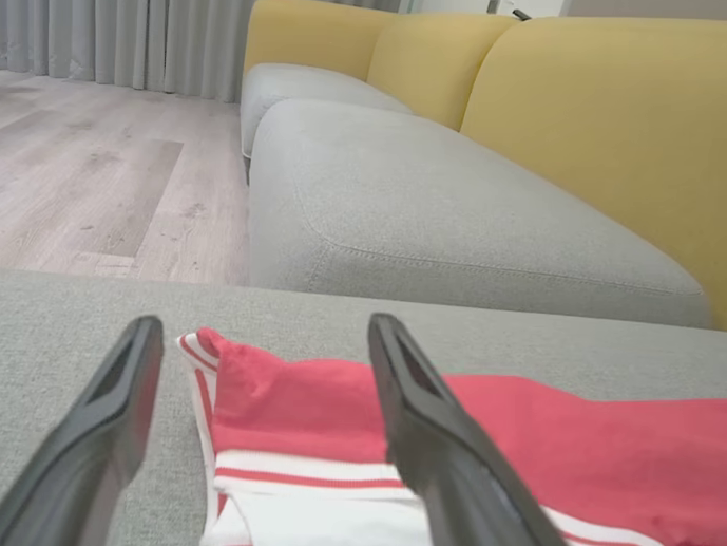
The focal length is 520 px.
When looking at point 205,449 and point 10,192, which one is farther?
point 10,192

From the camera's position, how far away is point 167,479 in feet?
0.626

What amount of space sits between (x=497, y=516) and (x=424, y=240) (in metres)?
0.578

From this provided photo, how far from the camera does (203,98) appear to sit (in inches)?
132.35

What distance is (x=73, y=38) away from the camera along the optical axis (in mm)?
3025

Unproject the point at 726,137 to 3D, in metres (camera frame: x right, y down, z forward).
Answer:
(0.508, -0.191, 0.829)

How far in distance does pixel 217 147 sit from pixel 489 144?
4.066ft

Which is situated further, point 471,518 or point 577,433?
point 577,433

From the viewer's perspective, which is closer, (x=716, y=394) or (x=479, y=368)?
(x=479, y=368)

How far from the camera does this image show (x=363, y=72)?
106.39 inches

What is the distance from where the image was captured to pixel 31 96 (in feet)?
7.991

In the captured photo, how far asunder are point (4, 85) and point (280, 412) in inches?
129.47

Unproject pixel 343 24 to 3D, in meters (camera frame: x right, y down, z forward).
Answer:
(-0.107, -1.249, 2.650)

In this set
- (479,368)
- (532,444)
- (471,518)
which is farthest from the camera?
(479,368)

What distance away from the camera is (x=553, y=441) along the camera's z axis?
0.233 metres

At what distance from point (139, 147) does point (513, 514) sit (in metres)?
2.186

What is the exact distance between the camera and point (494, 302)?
0.639 m

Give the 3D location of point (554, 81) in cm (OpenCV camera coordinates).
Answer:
(41.4, -42.3, 124.8)

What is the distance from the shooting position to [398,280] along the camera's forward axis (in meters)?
0.606

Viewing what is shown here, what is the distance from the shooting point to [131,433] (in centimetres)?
7.6

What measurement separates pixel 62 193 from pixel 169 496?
1.478 m

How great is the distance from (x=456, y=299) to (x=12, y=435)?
0.504 metres

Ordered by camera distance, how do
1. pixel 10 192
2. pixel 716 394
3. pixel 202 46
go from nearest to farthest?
pixel 716 394
pixel 10 192
pixel 202 46
